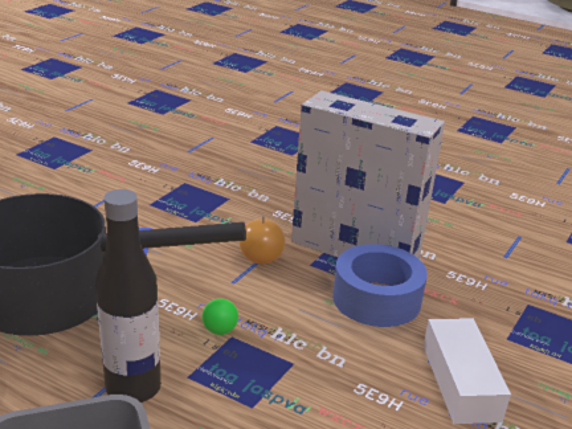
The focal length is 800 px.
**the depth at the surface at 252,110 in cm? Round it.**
~152 cm.

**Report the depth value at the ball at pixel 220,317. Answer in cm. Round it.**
~91 cm.

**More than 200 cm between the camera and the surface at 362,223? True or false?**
False.

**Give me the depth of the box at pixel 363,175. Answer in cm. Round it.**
~102 cm.

